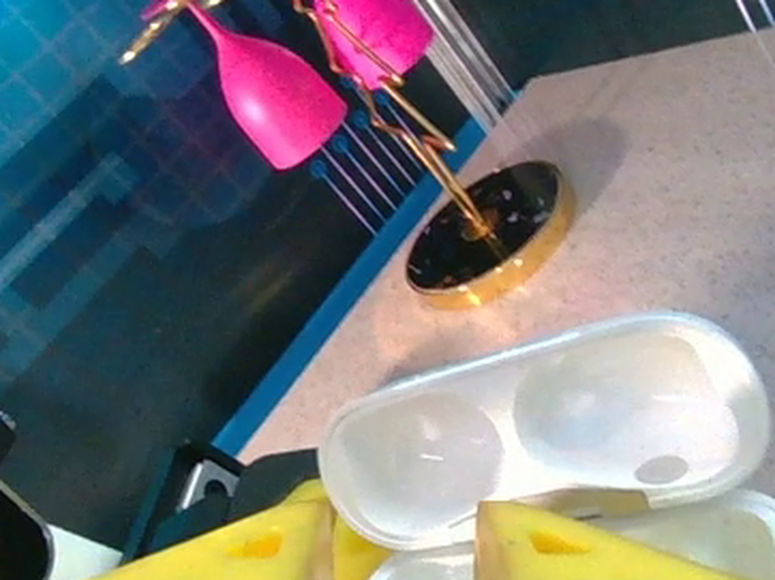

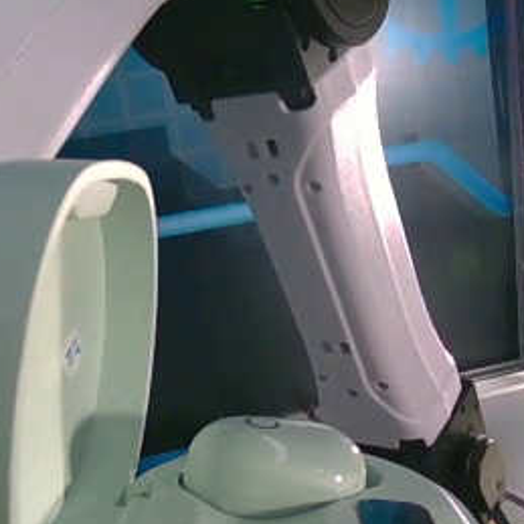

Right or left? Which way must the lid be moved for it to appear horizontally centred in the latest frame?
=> right
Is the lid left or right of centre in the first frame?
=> right
